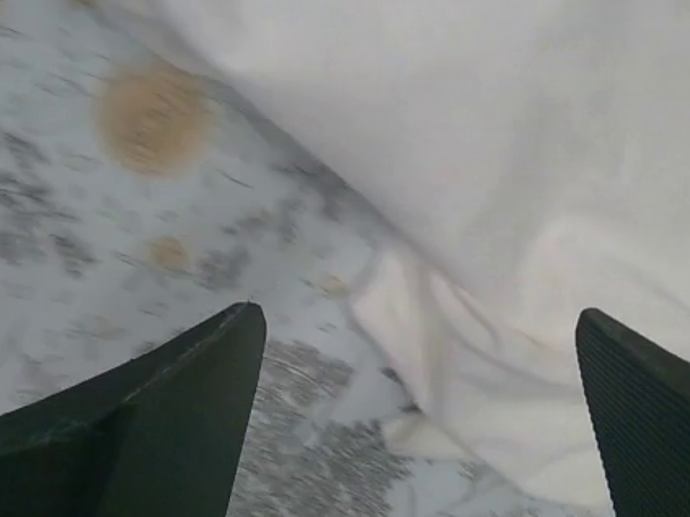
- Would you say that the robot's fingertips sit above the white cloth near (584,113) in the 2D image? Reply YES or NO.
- NO
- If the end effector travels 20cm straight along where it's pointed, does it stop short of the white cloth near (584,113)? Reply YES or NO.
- NO
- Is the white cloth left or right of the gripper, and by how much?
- Right: 5.9cm
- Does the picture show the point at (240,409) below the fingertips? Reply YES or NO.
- YES
